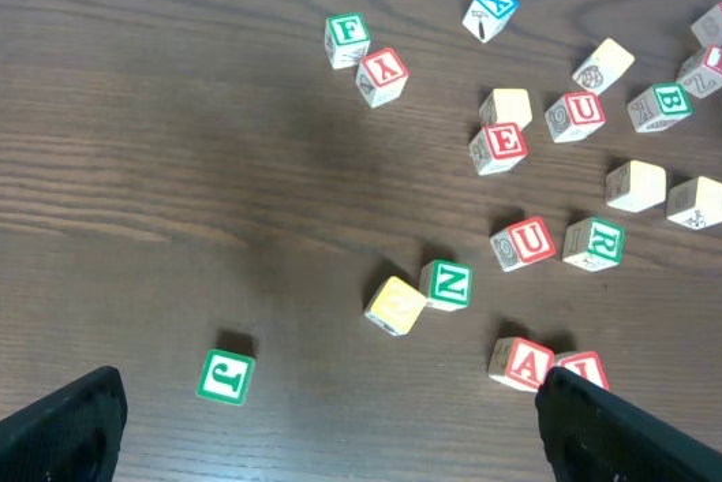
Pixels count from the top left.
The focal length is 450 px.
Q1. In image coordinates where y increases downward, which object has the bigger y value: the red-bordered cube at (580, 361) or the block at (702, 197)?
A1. the red-bordered cube

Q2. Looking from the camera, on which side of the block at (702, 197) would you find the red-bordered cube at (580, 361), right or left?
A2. left

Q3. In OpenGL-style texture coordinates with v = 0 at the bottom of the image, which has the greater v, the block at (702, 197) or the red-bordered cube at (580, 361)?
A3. the block

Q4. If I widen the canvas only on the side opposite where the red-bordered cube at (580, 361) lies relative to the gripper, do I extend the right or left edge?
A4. left

